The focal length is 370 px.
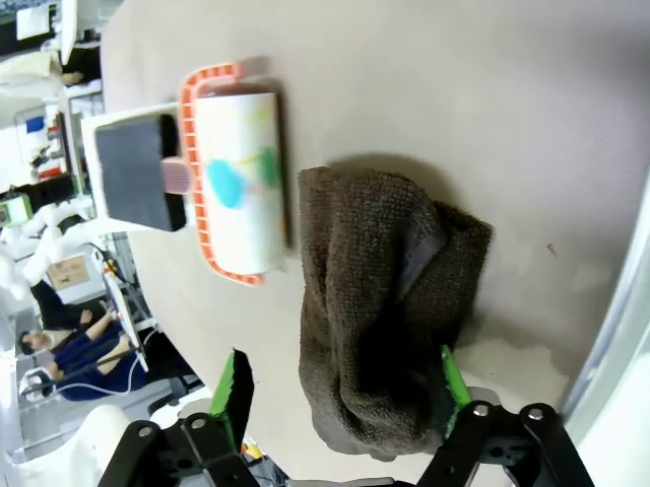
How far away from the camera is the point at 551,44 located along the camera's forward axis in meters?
0.089

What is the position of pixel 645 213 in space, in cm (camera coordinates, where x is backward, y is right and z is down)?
(-6.4, 7.7, -0.9)

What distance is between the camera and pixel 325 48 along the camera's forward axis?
16.2cm

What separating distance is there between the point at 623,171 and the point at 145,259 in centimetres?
69.0

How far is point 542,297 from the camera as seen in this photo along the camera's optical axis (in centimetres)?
12.0

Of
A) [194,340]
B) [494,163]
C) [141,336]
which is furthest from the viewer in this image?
[141,336]

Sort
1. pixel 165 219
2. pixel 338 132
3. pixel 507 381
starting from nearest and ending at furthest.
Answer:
pixel 507 381, pixel 338 132, pixel 165 219

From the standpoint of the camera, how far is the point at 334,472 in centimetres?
30.6

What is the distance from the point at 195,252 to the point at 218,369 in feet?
0.590

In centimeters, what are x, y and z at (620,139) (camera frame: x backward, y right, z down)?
(-8.4, 9.0, -3.4)

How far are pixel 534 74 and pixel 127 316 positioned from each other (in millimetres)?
2293

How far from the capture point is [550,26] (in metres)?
0.087

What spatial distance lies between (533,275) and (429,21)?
103 mm

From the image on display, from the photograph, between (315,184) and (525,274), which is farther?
(315,184)

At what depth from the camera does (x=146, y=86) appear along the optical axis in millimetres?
377

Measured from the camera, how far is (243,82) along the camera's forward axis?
22.1 cm

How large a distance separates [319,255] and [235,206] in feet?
0.240

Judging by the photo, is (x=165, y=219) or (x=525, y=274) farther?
(x=165, y=219)

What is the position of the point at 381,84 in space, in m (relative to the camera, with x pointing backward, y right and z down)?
(-0.147, 0.024, -0.071)

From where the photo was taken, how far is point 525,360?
0.133 metres

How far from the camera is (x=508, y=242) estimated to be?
0.413 feet

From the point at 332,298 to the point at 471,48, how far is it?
10.7 cm

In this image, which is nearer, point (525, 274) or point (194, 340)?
point (525, 274)
